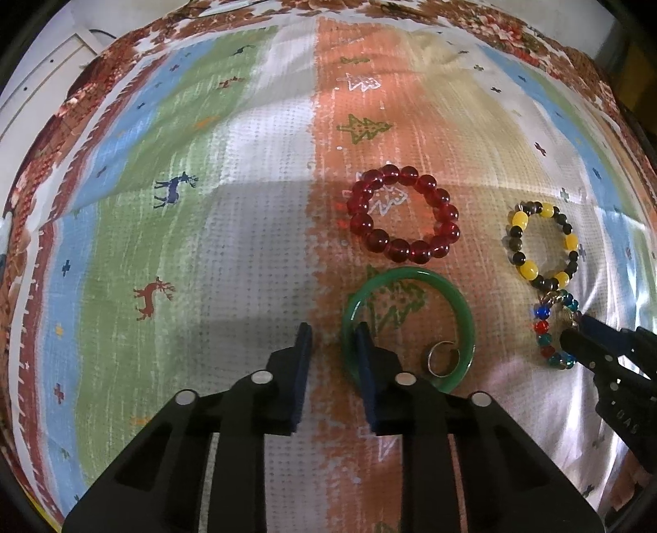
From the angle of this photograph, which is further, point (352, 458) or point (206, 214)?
point (206, 214)

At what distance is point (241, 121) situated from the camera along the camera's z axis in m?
0.17

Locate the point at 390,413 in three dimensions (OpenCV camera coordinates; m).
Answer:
(0.017, 0.043, 0.065)

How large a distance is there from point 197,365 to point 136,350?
0.05 m

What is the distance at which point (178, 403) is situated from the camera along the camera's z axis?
6.0cm

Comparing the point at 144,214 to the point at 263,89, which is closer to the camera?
the point at 144,214

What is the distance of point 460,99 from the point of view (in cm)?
19.5

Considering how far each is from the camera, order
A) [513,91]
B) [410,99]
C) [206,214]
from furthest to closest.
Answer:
[513,91] > [410,99] > [206,214]

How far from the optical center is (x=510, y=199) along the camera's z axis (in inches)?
5.98

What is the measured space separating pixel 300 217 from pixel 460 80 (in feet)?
0.90

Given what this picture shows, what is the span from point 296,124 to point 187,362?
0.18 meters

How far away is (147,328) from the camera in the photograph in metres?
0.12

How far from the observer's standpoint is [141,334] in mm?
116

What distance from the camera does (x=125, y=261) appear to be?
0.13m

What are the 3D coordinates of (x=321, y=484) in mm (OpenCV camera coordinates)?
(-6, 107, 92)

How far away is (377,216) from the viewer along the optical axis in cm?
14.6

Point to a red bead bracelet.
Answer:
(403, 219)

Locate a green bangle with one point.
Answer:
[459, 303]

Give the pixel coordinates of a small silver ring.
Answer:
[442,361]

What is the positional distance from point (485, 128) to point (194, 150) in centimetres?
25.6

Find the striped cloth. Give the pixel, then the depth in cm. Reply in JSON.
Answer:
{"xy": [164, 245], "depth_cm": 13.5}
